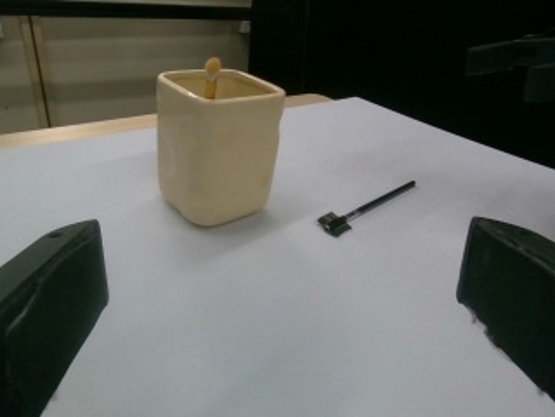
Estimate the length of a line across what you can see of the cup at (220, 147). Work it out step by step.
Physical size ≈ 9.6 cm
Edges: (158, 147), (276, 147)
Apparent size = 276 - 158 = 118 px
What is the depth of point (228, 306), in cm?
24.7
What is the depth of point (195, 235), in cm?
30.7
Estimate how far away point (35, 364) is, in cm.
6.3
